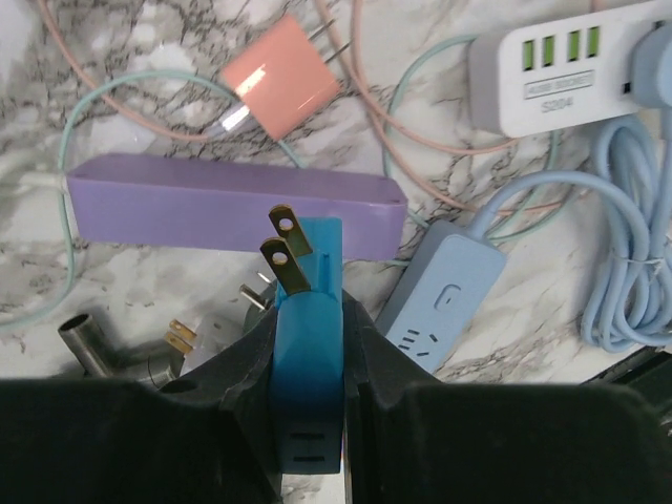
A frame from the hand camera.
Q: i need the depth for the surface at (550,323)
Answer in inches.
A: The depth is 11.9 in.
Q: For this image, determine the depth of the surface at (392,101). Answer in inches.
A: Depth: 8.8 in.
Q: distance from camera to the surface at (591,345) in inches?
A: Somewhere near 12.4 in.
Q: If you measured from the camera, would the surface at (237,210) or the surface at (428,212) be closer?
A: I'd say the surface at (237,210).
